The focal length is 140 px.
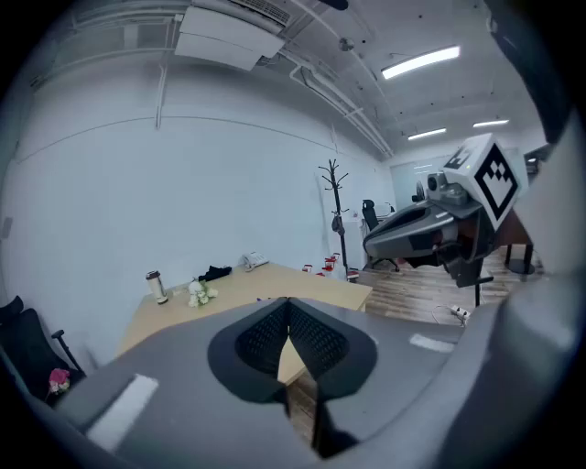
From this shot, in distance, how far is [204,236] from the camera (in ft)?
3.17

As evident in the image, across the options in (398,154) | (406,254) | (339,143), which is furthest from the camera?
(398,154)

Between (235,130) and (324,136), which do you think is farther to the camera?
(324,136)

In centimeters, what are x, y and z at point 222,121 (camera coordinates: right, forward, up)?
(-66.4, 104.0, 108.1)

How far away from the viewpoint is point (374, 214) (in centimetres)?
226.8

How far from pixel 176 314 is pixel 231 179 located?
1.06 meters

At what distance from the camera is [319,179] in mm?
1939

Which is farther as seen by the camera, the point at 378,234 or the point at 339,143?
the point at 339,143

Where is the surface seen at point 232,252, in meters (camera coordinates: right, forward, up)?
(-0.500, 1.104, -0.168)

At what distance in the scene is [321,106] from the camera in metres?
2.29

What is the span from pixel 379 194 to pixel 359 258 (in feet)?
10.66

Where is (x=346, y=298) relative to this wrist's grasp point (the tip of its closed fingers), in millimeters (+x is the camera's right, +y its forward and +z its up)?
(202, 366, -197)

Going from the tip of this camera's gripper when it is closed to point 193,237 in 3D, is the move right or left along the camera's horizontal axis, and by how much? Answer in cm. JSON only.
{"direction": "left", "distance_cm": 74.5}

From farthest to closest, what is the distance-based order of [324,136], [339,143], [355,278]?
[339,143] → [324,136] → [355,278]

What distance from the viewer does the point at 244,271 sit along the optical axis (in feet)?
3.20

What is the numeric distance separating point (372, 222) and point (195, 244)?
2489 millimetres

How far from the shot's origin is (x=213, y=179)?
1.01 meters

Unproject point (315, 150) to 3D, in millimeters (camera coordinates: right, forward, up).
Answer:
(375, 1955, 1283)

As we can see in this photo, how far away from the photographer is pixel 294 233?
1.56m

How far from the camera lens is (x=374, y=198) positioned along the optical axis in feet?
11.90

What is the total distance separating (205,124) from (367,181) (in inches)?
149.96

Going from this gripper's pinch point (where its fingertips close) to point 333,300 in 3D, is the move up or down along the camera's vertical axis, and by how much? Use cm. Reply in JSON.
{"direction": "down", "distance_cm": 20.6}

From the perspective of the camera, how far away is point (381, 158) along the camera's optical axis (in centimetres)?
472.6

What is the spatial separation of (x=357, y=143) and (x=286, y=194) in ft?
10.98

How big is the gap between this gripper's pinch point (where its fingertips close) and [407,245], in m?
0.12

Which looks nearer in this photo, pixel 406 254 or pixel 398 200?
pixel 406 254

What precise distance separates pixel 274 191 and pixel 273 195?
1.70 inches
